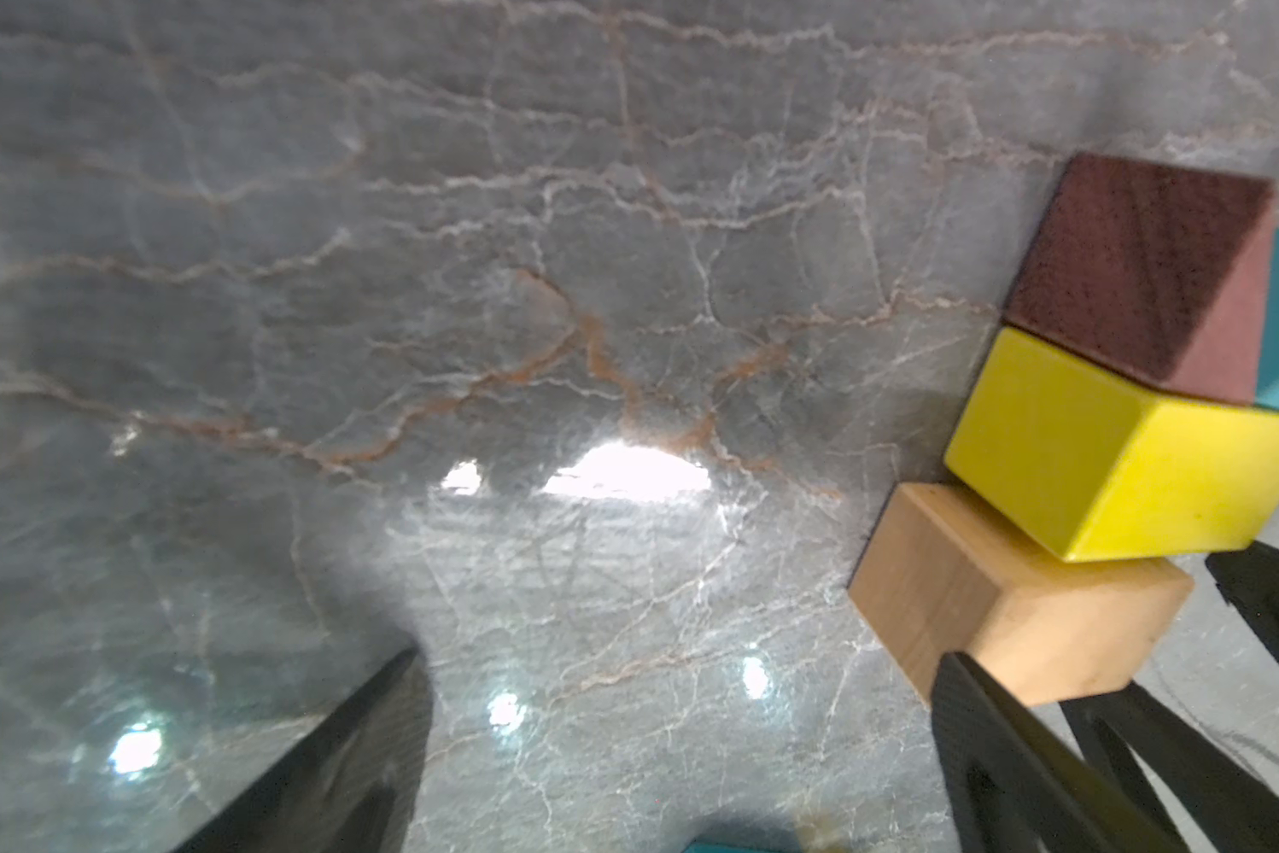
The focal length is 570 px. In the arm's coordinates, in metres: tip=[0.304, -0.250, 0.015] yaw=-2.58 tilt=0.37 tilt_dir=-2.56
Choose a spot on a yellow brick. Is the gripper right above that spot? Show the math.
Yellow brick: at (1127, 472)
Spot straight below the gripper: (659, 650)
Gap right in the picture ~ 0.064 m
Gap up in the picture ~ 0.036 m
Picture right, in the arm's axes = (cos(yaw), sin(yaw)) = (cos(-2.58), sin(-2.58)) = (-0.846, -0.533)
Picture up, in the arm's axes = (-sin(yaw), cos(yaw)) = (0.533, -0.846)
Move = gap right * picture right + gap up * picture up = 0.064 * (-0.846, -0.533) + 0.036 * (0.533, -0.846) = (-0.035, -0.065) m
Target = tip + move = (0.304, -0.250) + (-0.035, -0.065) = (0.269, -0.315) m
Length of the move = sqrt((-0.035)**2 + (-0.065)**2) = 0.074 m
Lined up (within 0.02 m)? 0.074 >= 0.02, so no
